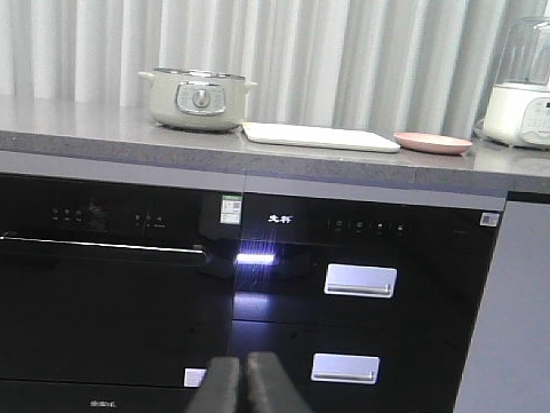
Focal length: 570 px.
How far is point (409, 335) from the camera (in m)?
1.371
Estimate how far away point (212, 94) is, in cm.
132.6
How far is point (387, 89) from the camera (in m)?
1.797
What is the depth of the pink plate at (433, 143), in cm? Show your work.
Physical size ≈ 17.5 cm
Edge pixels: (394, 138), (468, 148)
Size in pixels = √((468 - 394)² + (148 - 138)²) = 75 px
Distance = focal length × physical size / size in pixels = 570 × 17.5 / 75 = 133.0 cm
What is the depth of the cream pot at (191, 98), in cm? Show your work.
Physical size ≈ 23.1 cm
Edge pixels: (150, 94), (244, 105)
Size in pixels = √((244 - 150)² + (105 - 94)²) = 95 px
Distance = focal length × physical size / size in pixels = 570 × 23.1 / 95 = 138.6 cm
